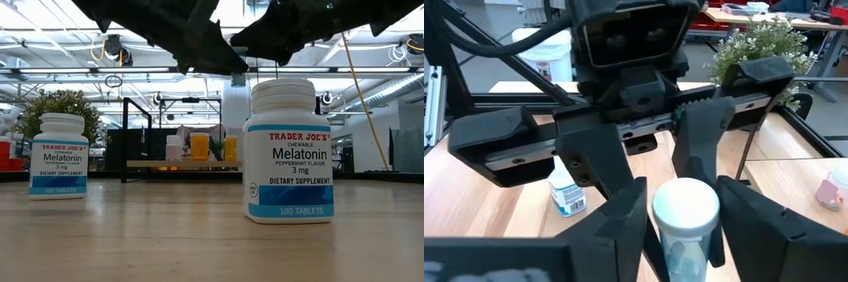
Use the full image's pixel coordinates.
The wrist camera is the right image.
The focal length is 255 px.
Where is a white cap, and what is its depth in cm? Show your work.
Location: (686, 205)
Edge pixels: (653, 208), (718, 208)
Apparent span = 718 - 653 = 65 px
True span ≈ 2.6 cm
Distance from the camera = focal length * true span / apparent span = 255 * 2.6 / 65 = 10.2 cm
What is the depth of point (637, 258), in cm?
8.5
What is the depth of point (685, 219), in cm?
9.7
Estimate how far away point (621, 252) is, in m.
0.06
